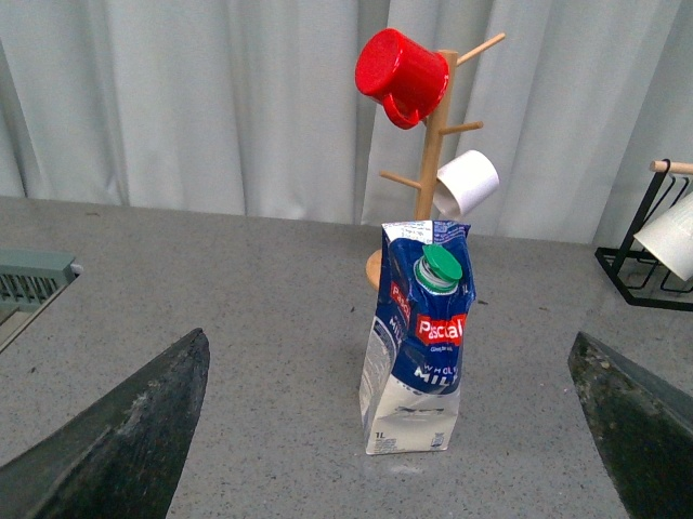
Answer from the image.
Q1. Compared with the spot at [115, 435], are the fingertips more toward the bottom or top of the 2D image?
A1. The fingertips are nearer the top of the 2D image than the spot at [115, 435].

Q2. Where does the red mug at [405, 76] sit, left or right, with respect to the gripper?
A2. Looks like right.

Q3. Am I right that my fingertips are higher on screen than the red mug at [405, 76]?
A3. No.

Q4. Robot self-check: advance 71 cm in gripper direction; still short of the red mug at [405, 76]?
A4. No

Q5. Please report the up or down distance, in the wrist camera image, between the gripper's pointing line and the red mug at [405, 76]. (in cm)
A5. You need 1.9 cm up.

